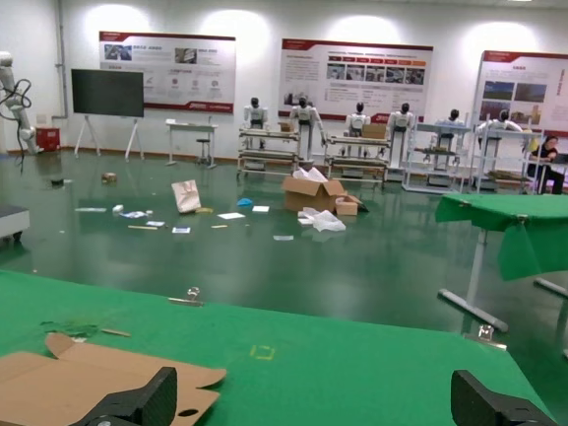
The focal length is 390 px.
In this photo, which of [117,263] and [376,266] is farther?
[376,266]

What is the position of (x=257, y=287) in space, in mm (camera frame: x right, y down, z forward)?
(-183, 513, 2673)

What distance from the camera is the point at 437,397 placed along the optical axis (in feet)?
1.855

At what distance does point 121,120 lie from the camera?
7.509m

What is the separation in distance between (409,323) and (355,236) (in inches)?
61.89

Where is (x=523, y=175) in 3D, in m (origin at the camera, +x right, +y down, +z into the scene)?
(3.522, -0.558, 5.566)

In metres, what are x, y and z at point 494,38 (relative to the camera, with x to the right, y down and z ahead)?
(3.499, -2.888, 6.278)

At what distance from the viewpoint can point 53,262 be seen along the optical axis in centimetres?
278.5

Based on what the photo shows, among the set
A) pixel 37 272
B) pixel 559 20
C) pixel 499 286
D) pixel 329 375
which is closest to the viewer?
pixel 329 375

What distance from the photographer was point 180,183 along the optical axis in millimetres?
4140

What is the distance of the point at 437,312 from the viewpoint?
2.489 metres

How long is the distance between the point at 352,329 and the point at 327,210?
3.787 m

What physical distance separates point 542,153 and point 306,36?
4.254 meters

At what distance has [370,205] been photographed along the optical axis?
5.029 meters

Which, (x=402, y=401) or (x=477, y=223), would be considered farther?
(x=477, y=223)

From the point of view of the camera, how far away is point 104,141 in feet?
25.060

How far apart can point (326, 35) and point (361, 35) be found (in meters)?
0.615

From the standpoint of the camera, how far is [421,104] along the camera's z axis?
672.1cm

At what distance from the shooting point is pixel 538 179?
5.338m

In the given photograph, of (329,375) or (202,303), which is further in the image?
(202,303)

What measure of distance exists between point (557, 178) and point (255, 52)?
17.149ft

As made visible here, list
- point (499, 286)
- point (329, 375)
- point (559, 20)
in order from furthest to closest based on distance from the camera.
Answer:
point (559, 20) > point (499, 286) > point (329, 375)

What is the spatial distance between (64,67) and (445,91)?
7.152m
